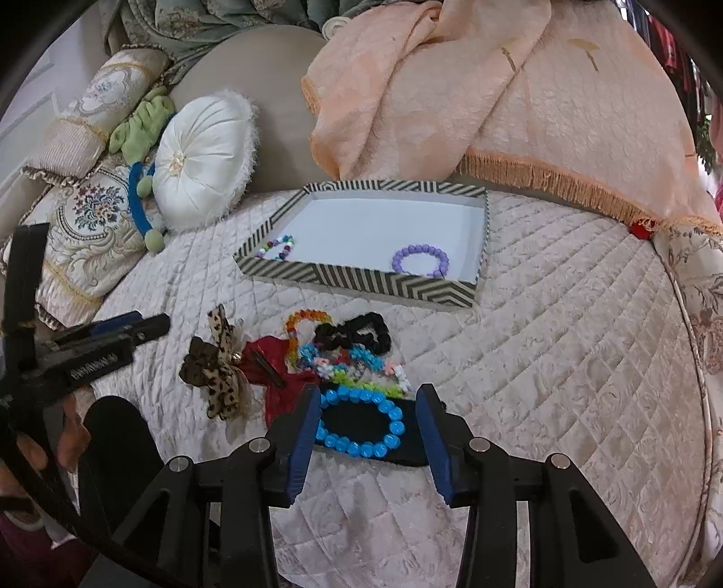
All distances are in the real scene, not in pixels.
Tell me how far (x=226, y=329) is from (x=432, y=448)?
26.6cm

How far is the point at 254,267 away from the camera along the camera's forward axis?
0.364 m

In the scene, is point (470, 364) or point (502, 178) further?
point (502, 178)

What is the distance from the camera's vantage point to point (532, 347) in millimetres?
230

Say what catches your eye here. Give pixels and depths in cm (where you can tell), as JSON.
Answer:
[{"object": "blue bead bracelet", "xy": [360, 423]}, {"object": "striped tray", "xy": [362, 276], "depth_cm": 29.6}]

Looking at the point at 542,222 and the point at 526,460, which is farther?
the point at 542,222

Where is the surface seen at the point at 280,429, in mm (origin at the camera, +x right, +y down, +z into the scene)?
(-28, 37, 87)

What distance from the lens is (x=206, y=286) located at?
0.402m

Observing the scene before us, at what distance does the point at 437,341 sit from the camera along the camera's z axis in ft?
0.844

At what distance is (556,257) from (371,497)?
1.149ft

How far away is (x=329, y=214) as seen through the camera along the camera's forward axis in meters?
0.457

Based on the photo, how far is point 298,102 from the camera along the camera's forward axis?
18.71 inches

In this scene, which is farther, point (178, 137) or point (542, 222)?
point (178, 137)

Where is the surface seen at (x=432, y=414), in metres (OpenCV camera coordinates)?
(0.025, 0.034, 0.094)

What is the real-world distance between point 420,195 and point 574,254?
10.28 inches

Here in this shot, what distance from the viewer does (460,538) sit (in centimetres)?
14.1

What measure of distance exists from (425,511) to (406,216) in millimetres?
386

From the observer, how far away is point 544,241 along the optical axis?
320 millimetres
